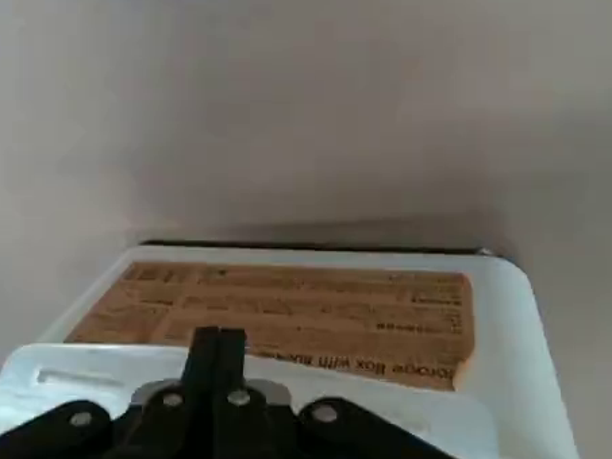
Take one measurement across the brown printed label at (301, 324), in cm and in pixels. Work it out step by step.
Actual size ≈ 15.0 cm
Edge pixels: (85, 316), (474, 332)
Size in the image = √((474 - 85)² + (332 - 316)²) = 389 px
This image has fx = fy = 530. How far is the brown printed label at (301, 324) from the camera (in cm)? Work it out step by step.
Distance from the camera = focal length × actual size / size in the image = 530 × 15.0 / 389 = 20.4 cm
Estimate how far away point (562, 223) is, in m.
0.207
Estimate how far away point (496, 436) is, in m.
0.140
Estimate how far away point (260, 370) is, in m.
0.165
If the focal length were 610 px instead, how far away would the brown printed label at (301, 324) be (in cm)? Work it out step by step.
Distance from the camera = focal length × actual size / size in the image = 610 × 15.0 / 389 = 23.5 cm
